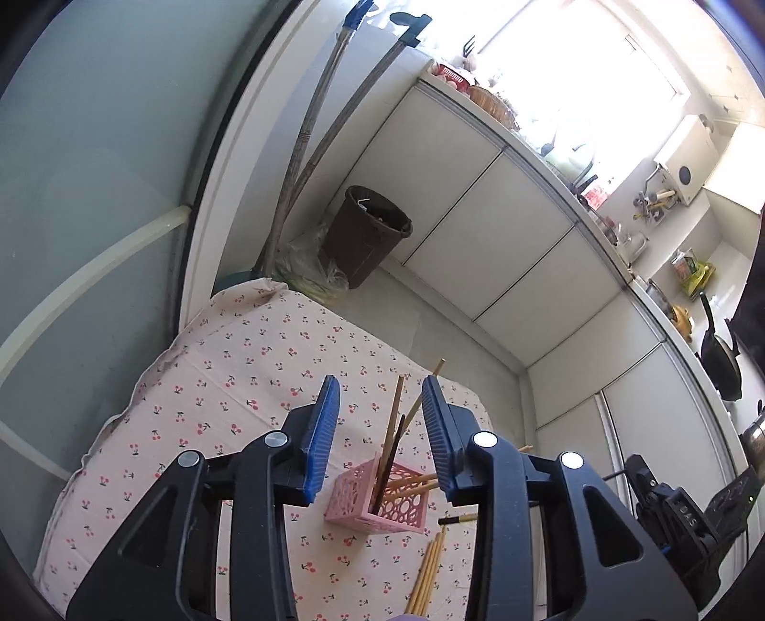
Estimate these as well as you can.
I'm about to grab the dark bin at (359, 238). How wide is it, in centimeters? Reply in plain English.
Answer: The dark bin at (359, 238) has a width of 21.0 centimeters.
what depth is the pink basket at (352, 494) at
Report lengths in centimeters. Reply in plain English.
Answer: In camera coordinates, the pink basket at (352, 494) has a depth of 27.5 centimeters.
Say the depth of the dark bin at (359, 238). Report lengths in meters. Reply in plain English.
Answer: The dark bin at (359, 238) has a depth from the camera of 0.893 meters.
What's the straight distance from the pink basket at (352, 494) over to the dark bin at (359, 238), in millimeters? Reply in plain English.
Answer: The straight-line distance between the pink basket at (352, 494) and the dark bin at (359, 238) is 752 millimeters.
